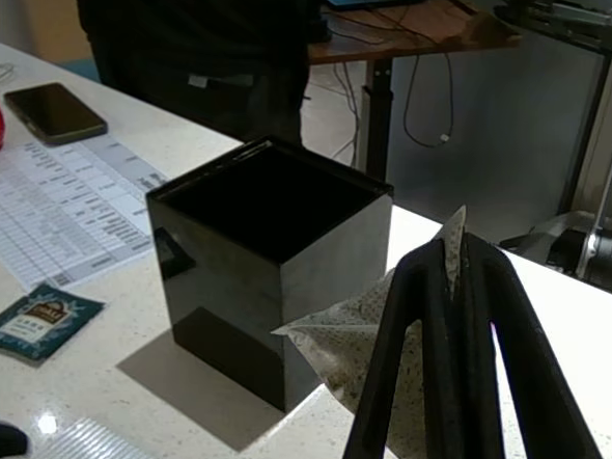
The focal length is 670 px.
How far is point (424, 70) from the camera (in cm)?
157.9
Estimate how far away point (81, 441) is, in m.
0.505
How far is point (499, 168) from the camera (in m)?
1.639
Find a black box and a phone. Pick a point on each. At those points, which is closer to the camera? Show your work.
Black box: pixel (273, 219), depth ≈ 58.7 cm
Phone: pixel (60, 120), depth ≈ 86.0 cm
Depths: 58.7 < 86.0
Closer to the camera: black box
